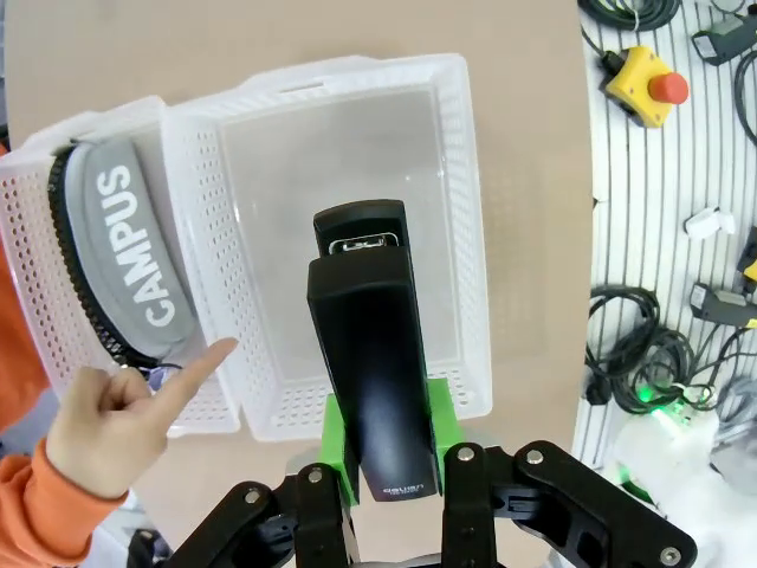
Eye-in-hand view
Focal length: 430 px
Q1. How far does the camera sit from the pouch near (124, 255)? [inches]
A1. around 12.9 in

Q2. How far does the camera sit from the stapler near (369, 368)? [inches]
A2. around 4.5 in

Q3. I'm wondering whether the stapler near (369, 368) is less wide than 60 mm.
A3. yes

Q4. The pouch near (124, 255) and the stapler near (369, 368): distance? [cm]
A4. around 30.9 cm

